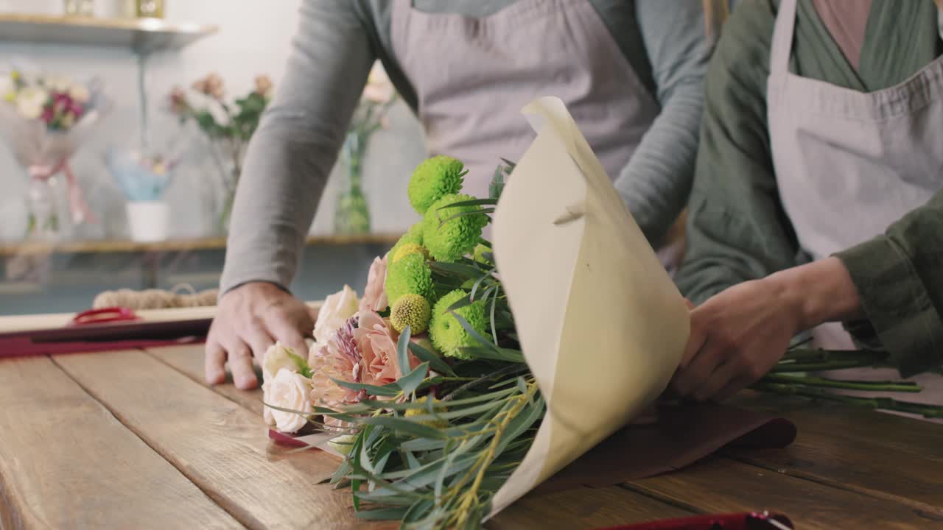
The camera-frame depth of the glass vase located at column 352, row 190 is 3.80 m.
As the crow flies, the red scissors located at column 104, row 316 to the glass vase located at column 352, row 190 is 1.91 m.
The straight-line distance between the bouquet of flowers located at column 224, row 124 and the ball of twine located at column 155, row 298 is 1.60 m.
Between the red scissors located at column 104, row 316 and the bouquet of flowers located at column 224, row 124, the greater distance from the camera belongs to the bouquet of flowers.
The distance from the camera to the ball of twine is 2.14 m.
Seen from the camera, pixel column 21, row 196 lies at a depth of 3.39 m.
